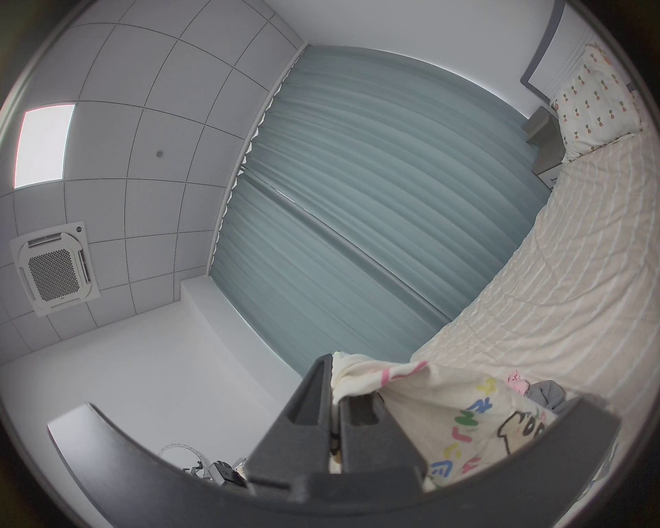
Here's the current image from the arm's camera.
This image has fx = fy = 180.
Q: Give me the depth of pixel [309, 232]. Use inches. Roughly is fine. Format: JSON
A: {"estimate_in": 62}
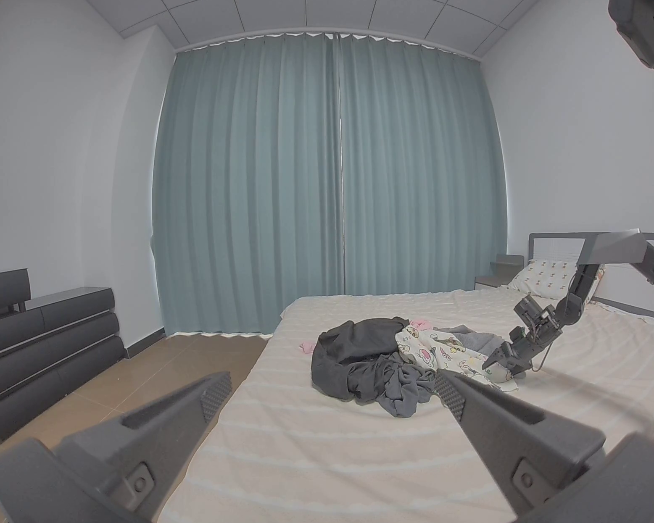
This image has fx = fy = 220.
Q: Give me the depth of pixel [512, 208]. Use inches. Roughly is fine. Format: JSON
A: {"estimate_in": 65}
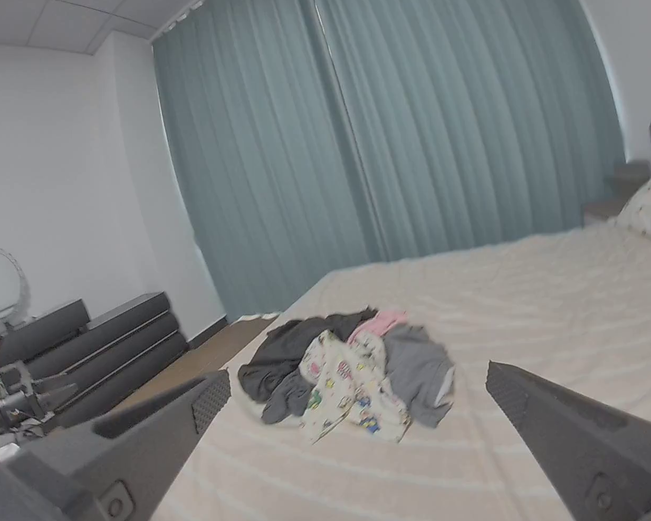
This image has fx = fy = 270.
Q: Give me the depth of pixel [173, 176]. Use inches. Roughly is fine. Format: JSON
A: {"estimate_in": 89}
